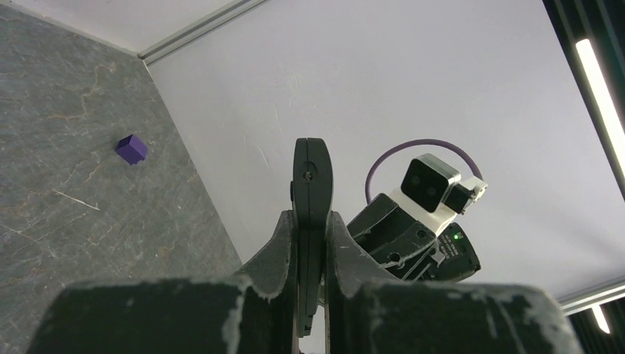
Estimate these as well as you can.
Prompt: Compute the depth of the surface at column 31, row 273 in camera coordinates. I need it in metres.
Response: 0.351 m

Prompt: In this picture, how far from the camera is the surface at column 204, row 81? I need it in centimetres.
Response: 82.4 cm

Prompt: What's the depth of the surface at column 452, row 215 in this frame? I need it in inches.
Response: 11.6 in

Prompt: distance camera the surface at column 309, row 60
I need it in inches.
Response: 31.4 in

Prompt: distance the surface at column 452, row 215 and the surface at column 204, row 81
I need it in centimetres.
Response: 73.3 cm

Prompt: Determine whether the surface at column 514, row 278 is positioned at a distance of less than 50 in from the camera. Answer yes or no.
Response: yes

